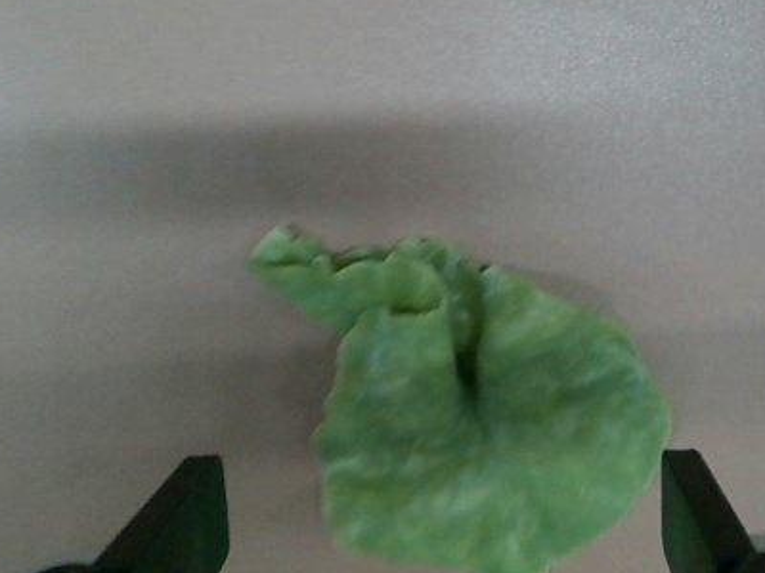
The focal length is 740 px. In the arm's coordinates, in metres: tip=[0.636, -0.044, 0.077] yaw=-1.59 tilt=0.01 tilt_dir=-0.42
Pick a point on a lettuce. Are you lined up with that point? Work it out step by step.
Lettuce: pixel (492, 430)
Going straight down, the gripper lands at: (456, 361)
Error right in the image ≈ 0.010 m
Error up in the image ≈ -0.023 m
Image right, in the arm's axes = (cos(yaw), sin(yaw)) = (cos(-1.59), sin(-1.59)) = (-0.019, -1.000)
Image up, in the arm's axes = (-sin(yaw), cos(yaw)) = (1.000, -0.019)
Move = error right * image right + error up * image up = 0.010 * (-0.019, -1.000) + (-0.023) * (1.000, -0.019) = (-0.023, -0.010) m
Target = tip + move = (0.636, -0.044) + (-0.023, -0.010) = (0.613, -0.054) m
Length of the move = sqrt((-0.023)^2 + (-0.010)^2) = 0.025 m
Lined up (within 0.02 m)? 0.025 >= 0.02, so no
